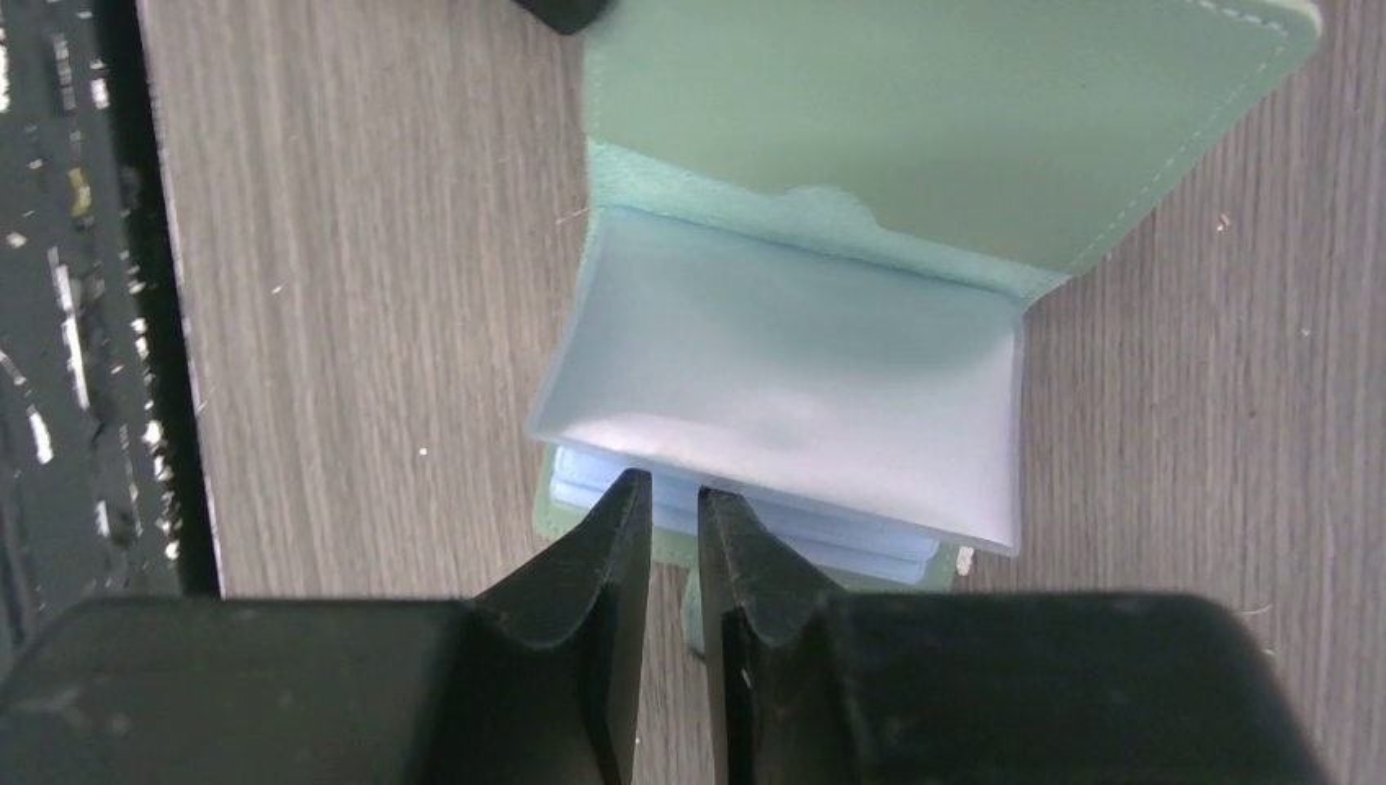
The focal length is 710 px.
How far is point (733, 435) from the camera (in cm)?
13.4
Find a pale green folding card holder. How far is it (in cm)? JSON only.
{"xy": [950, 139], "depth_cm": 11.7}
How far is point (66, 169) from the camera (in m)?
0.17
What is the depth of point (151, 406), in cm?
17.6
